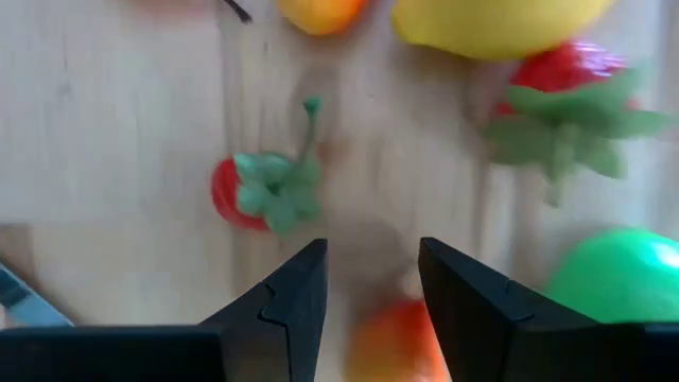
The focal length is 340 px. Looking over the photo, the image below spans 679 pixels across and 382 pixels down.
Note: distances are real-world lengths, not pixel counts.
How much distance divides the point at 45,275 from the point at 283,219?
3.40 inches

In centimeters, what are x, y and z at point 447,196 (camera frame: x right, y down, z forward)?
(3.3, 0.2, 11.4)

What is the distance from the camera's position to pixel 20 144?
0.11 meters

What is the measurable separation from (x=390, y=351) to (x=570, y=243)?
0.232 feet

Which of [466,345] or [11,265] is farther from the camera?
[11,265]

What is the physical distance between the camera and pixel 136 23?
0.354 ft

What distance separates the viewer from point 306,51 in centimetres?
10.9

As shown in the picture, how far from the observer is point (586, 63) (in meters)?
0.08

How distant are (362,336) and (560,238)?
7.5cm

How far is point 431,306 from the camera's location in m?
0.09

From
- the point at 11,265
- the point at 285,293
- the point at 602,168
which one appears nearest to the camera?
the point at 285,293

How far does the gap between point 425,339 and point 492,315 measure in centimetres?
5.8

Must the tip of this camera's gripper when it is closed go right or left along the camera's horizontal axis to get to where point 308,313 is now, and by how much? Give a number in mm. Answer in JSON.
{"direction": "left", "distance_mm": 19}

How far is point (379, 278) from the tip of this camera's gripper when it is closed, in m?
0.01

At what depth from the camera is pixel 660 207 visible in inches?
4.48

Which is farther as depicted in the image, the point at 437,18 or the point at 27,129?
the point at 27,129

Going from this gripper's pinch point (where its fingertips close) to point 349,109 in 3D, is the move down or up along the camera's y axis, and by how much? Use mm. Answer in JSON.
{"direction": "up", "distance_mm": 44}

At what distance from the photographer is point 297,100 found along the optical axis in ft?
0.36

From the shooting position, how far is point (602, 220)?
11.4 cm

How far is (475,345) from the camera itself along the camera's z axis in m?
0.07

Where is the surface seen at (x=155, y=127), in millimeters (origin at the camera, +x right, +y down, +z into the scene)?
(-62, -20, 111)

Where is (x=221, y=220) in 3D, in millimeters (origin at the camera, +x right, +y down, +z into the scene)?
(-42, 10, 114)

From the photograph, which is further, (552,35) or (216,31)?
(216,31)

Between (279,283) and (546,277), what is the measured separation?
0.09m

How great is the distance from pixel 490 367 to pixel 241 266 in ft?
0.27

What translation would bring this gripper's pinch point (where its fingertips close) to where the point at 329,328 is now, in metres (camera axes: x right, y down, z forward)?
(-0.016, 0.029, 0.009)

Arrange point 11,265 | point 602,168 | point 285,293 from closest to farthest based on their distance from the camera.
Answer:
point 285,293
point 602,168
point 11,265
